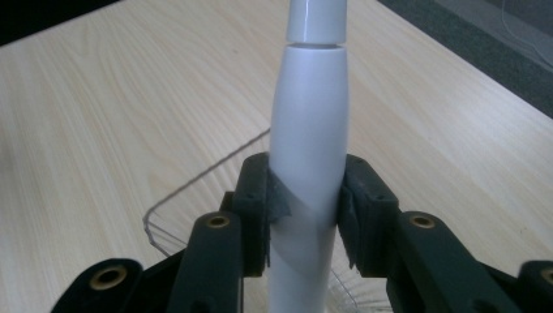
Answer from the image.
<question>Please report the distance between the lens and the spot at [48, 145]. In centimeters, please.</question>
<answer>28.8</answer>
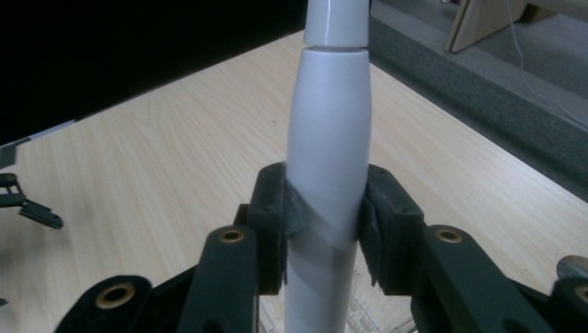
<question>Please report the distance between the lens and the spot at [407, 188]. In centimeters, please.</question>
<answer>35.0</answer>
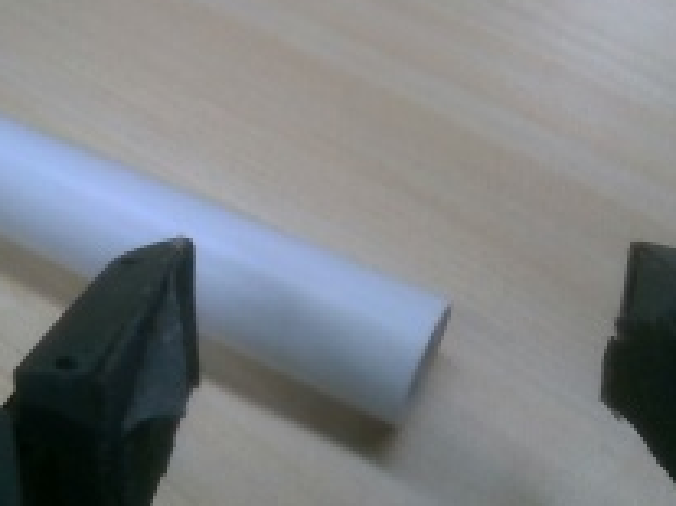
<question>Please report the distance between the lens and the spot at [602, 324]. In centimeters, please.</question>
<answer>15.3</answer>
